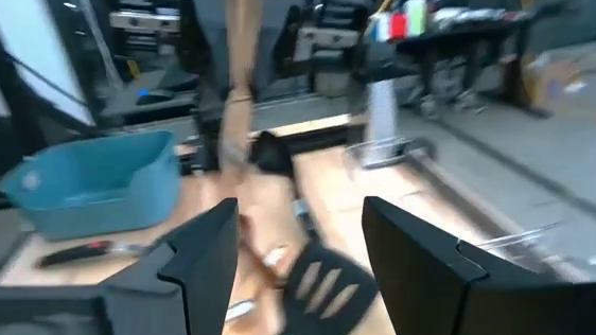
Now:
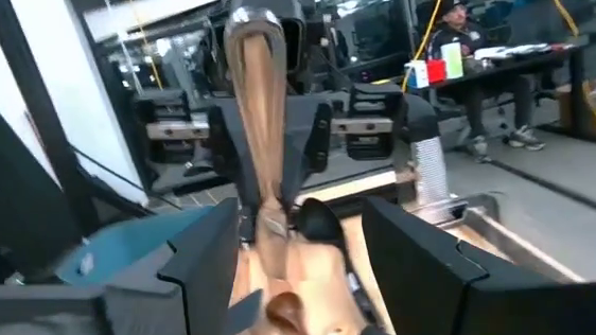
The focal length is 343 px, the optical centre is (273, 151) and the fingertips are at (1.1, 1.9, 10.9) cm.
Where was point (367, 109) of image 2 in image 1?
[334, 23]
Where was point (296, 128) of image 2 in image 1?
[269, 25]
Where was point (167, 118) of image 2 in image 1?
[130, 8]
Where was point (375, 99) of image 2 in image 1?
[344, 12]
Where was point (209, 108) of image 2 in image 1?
out of view
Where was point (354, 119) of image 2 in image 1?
[322, 29]
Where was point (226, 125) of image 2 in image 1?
[196, 16]
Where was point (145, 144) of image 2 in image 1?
[105, 35]
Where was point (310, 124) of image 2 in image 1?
[280, 26]
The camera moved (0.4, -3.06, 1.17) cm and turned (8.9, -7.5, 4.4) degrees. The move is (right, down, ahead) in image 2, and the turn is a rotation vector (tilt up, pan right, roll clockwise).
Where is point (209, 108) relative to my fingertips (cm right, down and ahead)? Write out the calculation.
Same point in image 1: out of view, so can't triangulate
Depth by eye ≈ 22.6 cm
Right of the camera = (x - centre x) · depth / focal length = (209 - 273) · 22.6 / 343 = -4.2 cm
Down from the camera = (y - centre y) · depth / focal length = (108 - 151) · 22.6 / 343 = -2.8 cm
From the fingertips = (right, down, depth) - fingertips = (-4.2, -2.8, 22.6) - (1.1, 1.9, 10.9) = (-5.3, -4.7, 11.7) cm
Would the fingertips close on that exact spot? no
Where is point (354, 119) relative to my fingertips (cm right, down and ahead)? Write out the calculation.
Same point in image 1: (322, 29)
Lens distortion: small
Corrected for the turn = (322, 29) rotated by (-8.9, 7.5, -4.4) degrees = (358, 79)
Disparity in y = 79 - 119 = -40 px
Pixels from centre = 79 - 151 = -72 px
Depth = (focal length · move down - pixels from centre · move ahead) / disparity = (343 · (-3.06) - (-72) · 1.17) / (-40) = (-1049.58 - (-84.24)) / (-40) = -965.34 / (-40) = 24.1 cm
Right of the camera = (x - centre x) · depth / focal length = (354 - 273) · 24.1 / 343 = 5.7 cm
Down from the camera = (y - centre y) · depth / focal length = (119 - 151) · 24.1 / 343 = -2.2 cm
From the fingertips = (right, down, depth) - fingertips = (5.7, -2.2, 24.1) - (1.1, 1.9, 10.9) = (4.6, -4.1, 13.2) cm
Would the fingertips close on that exact spot? no
